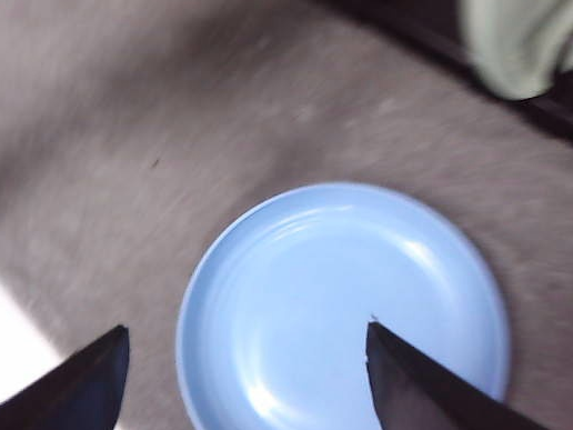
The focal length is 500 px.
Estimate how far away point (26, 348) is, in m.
0.382
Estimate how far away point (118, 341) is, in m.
0.113
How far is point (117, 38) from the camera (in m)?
0.473
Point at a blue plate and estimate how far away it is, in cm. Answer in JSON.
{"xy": [284, 295], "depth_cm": 34.2}
